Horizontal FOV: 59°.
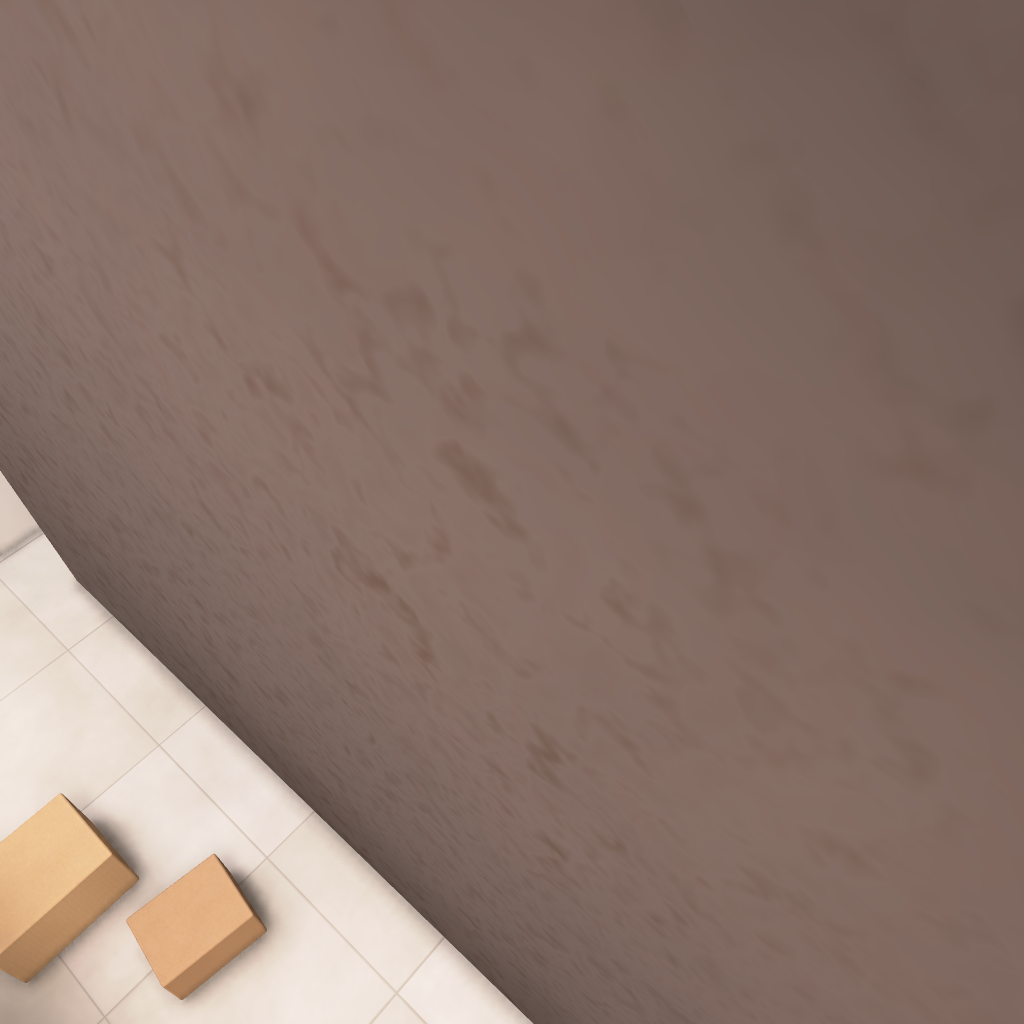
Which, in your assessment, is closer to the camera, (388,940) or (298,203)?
(298,203)

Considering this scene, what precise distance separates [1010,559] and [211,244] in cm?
55.8

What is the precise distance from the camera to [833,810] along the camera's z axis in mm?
549

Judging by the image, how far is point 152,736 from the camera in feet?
7.82

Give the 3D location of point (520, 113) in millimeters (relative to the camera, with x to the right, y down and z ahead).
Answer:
(4, -167, 377)

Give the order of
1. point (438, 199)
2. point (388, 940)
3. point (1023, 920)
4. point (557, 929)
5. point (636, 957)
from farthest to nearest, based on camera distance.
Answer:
point (388, 940) → point (557, 929) → point (636, 957) → point (1023, 920) → point (438, 199)

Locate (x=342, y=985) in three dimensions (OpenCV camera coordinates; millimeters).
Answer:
(-373, 1043, 1982)

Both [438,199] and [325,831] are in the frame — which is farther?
[325,831]

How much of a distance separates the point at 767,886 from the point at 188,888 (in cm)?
169.6

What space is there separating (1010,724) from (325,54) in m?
0.45

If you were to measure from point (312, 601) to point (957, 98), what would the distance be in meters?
0.91

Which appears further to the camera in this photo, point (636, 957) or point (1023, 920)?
point (636, 957)

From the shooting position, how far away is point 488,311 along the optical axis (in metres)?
0.48

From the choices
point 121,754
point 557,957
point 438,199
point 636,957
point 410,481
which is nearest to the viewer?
point 438,199

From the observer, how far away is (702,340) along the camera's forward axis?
38.6 centimetres

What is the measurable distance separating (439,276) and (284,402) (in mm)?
301

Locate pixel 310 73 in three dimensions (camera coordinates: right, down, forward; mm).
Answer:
(-102, -222, 456)

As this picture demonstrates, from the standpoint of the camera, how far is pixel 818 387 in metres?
0.36

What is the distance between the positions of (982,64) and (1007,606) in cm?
20.8

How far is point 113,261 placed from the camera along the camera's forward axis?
2.683 ft

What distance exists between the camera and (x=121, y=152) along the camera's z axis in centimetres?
66.5

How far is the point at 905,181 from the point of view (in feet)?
0.94

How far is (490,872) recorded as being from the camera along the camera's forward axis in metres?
1.30
